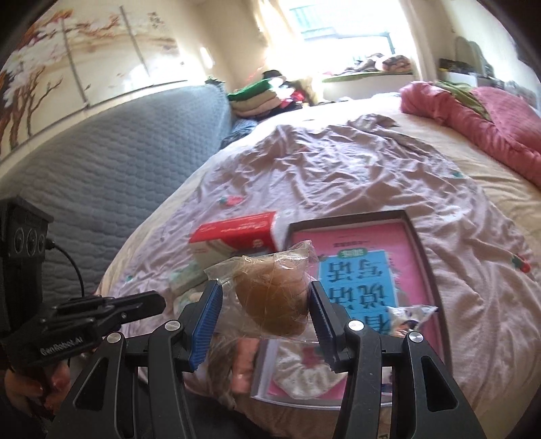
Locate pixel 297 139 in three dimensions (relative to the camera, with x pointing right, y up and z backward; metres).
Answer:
(0.121, 0.357, -0.758)

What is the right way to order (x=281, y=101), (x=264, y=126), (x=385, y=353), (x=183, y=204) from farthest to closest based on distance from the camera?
(x=281, y=101) → (x=264, y=126) → (x=183, y=204) → (x=385, y=353)

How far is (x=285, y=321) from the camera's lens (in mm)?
101

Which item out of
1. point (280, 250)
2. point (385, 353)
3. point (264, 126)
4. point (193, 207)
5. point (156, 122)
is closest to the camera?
point (385, 353)

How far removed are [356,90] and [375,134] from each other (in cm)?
230.5

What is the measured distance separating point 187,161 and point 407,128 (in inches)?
44.73

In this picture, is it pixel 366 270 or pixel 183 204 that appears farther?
pixel 183 204

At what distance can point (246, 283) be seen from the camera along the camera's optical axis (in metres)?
0.10

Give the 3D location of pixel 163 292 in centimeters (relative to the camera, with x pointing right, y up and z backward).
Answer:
(-22.5, -13.4, -40.0)

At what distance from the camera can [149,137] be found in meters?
0.86

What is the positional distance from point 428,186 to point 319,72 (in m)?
3.14

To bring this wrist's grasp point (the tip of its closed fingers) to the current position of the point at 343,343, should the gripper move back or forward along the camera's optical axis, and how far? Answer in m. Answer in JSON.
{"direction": "back", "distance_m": 0.060}

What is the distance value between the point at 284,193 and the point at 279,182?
6.0cm

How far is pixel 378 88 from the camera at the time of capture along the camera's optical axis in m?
2.02

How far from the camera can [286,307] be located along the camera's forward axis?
10.0cm

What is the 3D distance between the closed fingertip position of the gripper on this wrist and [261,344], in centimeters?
14.5

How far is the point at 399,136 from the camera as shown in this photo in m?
0.55

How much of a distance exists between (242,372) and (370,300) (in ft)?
0.63

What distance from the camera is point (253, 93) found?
163.8 cm

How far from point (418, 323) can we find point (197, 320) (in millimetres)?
238

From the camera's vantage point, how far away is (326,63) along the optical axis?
243.0 centimetres

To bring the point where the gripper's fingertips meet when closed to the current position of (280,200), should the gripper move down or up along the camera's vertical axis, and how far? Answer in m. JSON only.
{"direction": "up", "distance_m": 0.116}

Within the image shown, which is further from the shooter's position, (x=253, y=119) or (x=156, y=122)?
(x=253, y=119)

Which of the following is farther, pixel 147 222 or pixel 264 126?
pixel 264 126

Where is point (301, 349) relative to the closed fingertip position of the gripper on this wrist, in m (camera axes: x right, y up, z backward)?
(0.040, -0.104, -0.087)

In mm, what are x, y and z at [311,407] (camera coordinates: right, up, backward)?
(46, -181, -153)

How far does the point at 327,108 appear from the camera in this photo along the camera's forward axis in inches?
51.47
